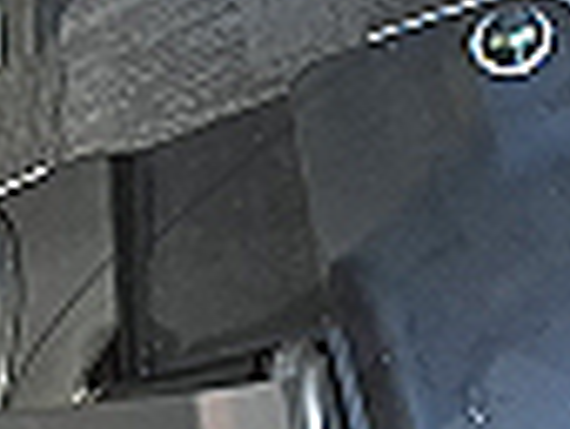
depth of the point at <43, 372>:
510 millimetres.
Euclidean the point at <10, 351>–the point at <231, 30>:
557 millimetres.
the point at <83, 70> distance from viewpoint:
945 millimetres.
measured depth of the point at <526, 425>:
369 millimetres.
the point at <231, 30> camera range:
871 millimetres.
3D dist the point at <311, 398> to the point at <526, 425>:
140 millimetres.
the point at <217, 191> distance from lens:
555 millimetres.
